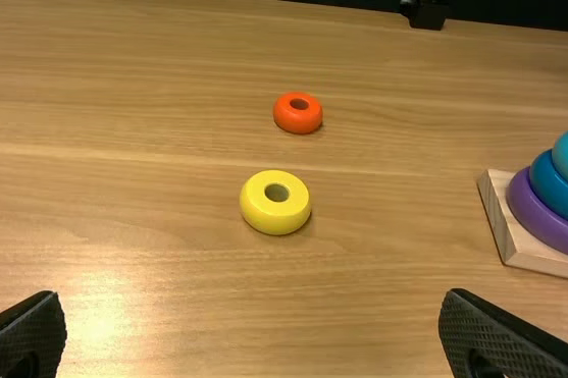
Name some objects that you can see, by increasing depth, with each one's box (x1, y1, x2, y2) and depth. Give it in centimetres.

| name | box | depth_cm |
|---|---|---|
| yellow ring | [240, 170, 311, 235] | 25.8 |
| red ring | [273, 92, 323, 134] | 33.6 |

